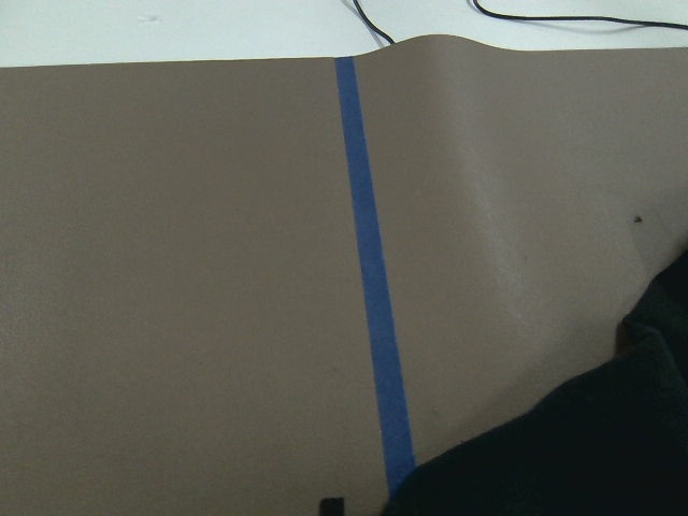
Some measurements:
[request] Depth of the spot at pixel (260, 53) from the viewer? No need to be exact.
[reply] 17 inches
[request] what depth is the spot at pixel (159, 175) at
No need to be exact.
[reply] 9 inches
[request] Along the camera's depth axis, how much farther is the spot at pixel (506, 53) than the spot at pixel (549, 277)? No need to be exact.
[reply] 3 inches
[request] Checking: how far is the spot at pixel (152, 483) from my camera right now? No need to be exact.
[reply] 6 inches
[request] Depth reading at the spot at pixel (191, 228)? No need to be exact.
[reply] 8 inches
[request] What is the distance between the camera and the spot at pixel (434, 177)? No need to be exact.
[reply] 9 inches
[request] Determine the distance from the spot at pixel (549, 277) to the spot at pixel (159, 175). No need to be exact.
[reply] 7 inches
